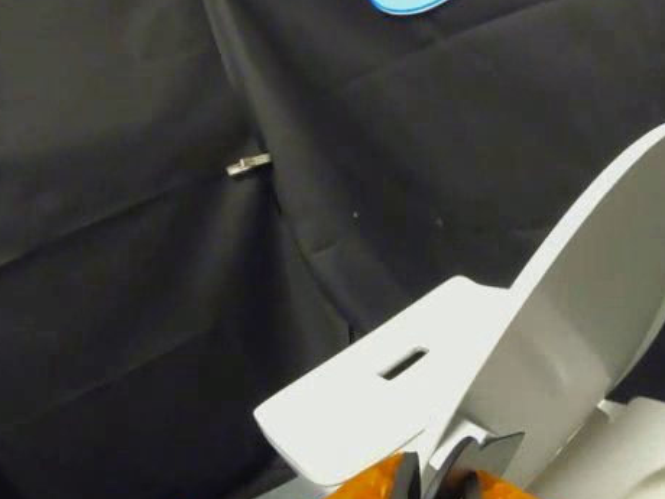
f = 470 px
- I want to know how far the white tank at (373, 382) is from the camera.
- 49.4 cm
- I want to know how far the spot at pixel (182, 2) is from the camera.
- 123.7 cm
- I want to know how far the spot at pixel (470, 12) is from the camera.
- 67.5 cm
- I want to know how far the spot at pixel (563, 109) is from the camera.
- 62.4 cm
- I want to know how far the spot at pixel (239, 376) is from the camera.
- 123.9 cm
